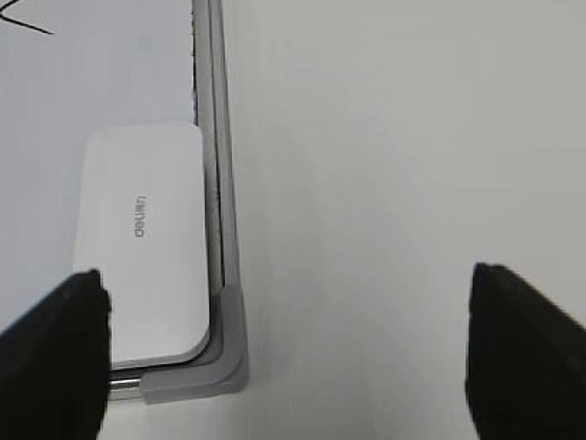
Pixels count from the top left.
**Question:** Depth of the point at x=215, y=402 from the viewer?
**Answer:** 32.5 centimetres

**Question:** Where along the depth axis is the corner cap near x=227, y=353, counting from the camera?
**Answer:** 32.0 centimetres

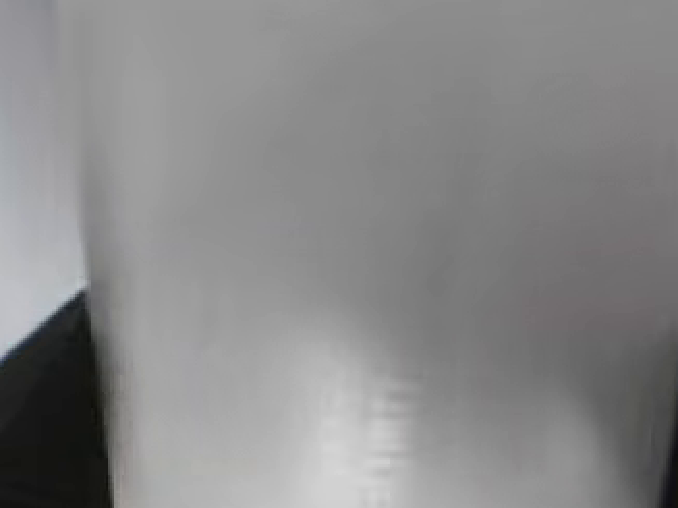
**Question:** Depth of the point at x=142, y=411 from the viewer?
**Answer:** 10.1 centimetres

**Question:** Where along the depth axis is the point at x=448, y=73, counting from the camera?
**Answer:** 8.7 centimetres

